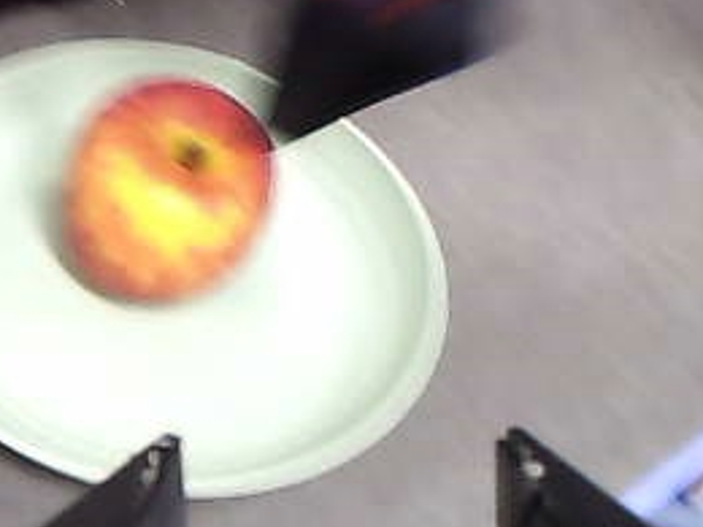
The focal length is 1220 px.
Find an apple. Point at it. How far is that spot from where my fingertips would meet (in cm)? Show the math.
Where the fingertips would meet: pixel (340, 473), depth ≈ 13.3 cm
Apple: pixel (168, 190), depth ≈ 39.6 cm
Forward = object depth − fingertip depth = 39.6 − 13.3 = 26.3 cm
Right of the fingertips ≈ -5.6 cm
Down from the fingertips ≈ -3.8 cm
Distance = √(forward² + right² + down²) = √(26.3² + (-5.6)² + (-3.8)²) = 27.2 cm
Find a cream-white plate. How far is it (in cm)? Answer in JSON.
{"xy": [282, 371], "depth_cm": 43.4}
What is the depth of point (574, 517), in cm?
10.8
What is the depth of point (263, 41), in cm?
55.4
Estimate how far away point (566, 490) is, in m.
0.113
